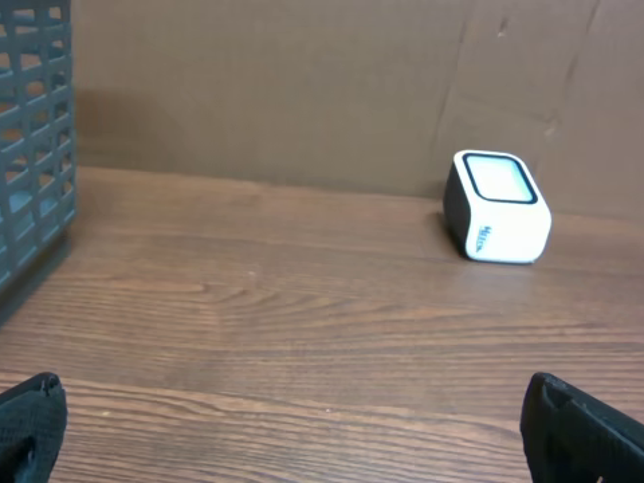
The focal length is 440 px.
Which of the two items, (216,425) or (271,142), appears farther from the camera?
(271,142)

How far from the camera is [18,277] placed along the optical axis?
338mm

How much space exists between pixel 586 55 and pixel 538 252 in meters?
0.26

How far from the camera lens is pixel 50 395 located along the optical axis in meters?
0.08

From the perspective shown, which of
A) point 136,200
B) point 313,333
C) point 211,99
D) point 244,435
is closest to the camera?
point 244,435

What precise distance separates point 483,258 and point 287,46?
34.6cm

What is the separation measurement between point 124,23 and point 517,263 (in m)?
0.55

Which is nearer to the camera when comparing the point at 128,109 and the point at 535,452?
the point at 535,452

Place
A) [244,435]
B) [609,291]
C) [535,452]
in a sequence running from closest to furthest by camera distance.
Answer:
[535,452], [244,435], [609,291]

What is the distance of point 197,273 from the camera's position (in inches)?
16.35

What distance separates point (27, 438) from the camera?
2.98 inches

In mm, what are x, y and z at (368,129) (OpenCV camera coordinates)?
(61, -151, 594)

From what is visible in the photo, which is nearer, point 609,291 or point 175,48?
point 609,291

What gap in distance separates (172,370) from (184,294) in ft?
0.30

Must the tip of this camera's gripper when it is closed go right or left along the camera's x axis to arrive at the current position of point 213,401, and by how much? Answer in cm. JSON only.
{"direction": "left", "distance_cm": 6.5}

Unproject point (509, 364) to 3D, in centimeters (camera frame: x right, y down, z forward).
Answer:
(15.0, 9.9, 36.3)

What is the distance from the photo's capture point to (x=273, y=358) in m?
0.33

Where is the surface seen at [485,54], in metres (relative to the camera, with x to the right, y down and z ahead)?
(0.199, -0.230, 0.550)

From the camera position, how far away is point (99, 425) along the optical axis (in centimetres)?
26.2

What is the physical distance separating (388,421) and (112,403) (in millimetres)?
186

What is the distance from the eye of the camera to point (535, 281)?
18.88 inches

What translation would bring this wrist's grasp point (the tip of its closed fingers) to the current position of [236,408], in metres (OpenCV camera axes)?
(-0.049, 0.079, 0.195)

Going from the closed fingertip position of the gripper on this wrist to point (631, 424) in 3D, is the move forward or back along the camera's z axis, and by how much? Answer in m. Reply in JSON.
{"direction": "back", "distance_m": 0.020}

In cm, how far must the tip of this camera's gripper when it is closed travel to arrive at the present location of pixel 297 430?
20.8

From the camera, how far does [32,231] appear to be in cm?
32.8

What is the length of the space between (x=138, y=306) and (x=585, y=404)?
349mm

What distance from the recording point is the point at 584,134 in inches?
23.67
